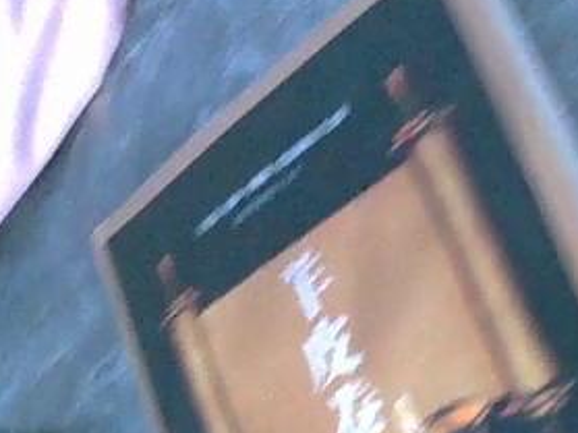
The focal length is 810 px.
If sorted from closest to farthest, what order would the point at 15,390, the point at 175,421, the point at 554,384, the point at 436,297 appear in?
the point at 554,384
the point at 436,297
the point at 175,421
the point at 15,390

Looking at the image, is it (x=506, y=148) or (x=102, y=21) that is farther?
(x=102, y=21)

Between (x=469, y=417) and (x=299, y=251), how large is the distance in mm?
62

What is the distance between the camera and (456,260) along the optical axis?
17.5 centimetres

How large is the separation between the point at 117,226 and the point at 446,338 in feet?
0.401

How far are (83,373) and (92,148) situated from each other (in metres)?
0.077

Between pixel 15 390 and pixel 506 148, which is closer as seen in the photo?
pixel 506 148

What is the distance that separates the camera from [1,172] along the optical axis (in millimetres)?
292

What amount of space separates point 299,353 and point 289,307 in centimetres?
1.2

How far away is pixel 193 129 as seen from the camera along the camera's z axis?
0.262 metres

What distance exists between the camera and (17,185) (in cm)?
29.9

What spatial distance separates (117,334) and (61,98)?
0.079m

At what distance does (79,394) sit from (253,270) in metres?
0.104

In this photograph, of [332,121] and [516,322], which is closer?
[516,322]

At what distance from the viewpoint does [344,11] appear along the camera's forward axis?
203 millimetres

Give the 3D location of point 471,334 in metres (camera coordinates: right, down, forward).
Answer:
(0.039, 0.025, 0.170)

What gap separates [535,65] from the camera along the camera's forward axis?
0.186m

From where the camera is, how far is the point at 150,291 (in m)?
0.246

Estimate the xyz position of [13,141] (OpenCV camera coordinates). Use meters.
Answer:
(-0.088, -0.023, 0.287)

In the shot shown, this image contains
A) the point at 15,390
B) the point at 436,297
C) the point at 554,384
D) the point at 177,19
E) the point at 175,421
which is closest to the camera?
the point at 554,384

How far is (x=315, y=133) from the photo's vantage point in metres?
0.206

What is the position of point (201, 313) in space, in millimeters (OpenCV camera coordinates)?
(-23, 27, 229)

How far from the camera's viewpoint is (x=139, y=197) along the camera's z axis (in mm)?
251
